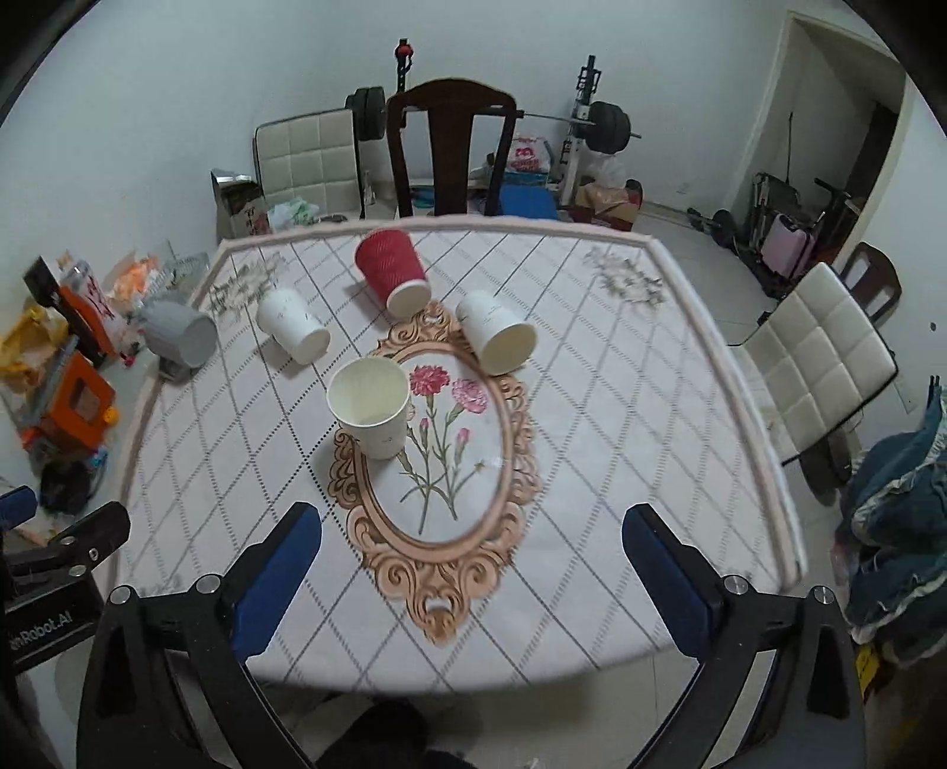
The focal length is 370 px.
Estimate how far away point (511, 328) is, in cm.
38.0
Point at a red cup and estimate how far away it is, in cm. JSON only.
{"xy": [386, 257], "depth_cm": 43.7}
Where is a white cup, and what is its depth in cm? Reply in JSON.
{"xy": [501, 340], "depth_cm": 38.8}
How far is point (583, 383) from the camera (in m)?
0.43
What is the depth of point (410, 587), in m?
0.30
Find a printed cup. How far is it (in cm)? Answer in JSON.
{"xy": [284, 316], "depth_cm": 38.8}
